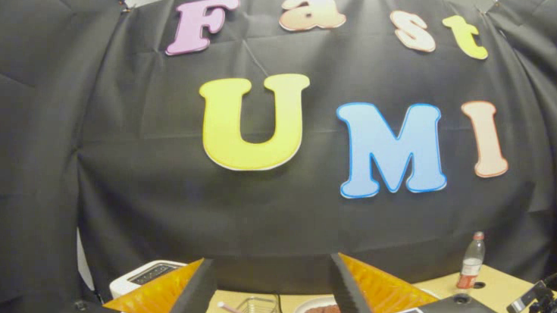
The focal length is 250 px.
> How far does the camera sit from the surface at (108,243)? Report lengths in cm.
around 69 centimetres
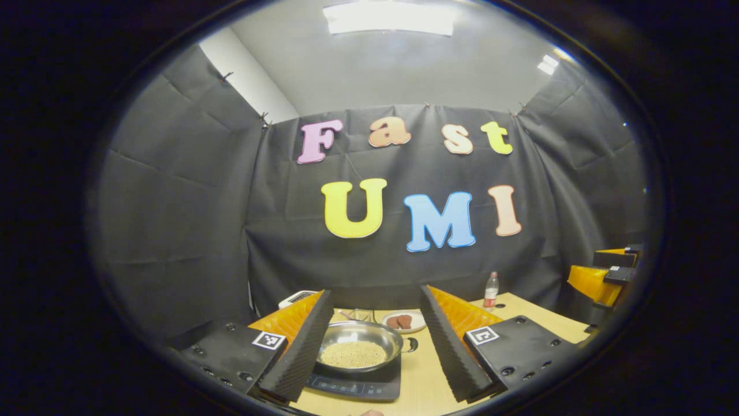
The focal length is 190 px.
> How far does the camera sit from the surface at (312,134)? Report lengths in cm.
around 108 centimetres
